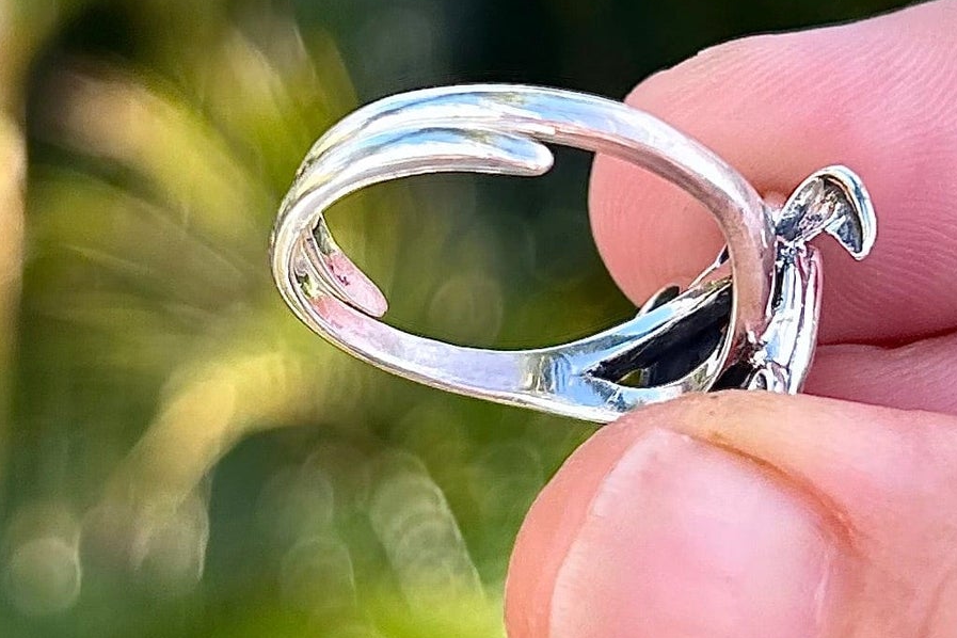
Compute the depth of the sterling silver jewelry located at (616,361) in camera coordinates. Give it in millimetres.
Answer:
around 131mm
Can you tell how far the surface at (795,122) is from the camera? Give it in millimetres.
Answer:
around 138mm
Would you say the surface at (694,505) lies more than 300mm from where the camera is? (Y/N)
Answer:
N
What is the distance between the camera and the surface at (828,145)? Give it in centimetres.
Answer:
around 13.8cm
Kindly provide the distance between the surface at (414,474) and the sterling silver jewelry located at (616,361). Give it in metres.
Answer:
around 0.061m
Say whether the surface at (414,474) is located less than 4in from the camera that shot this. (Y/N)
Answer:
N
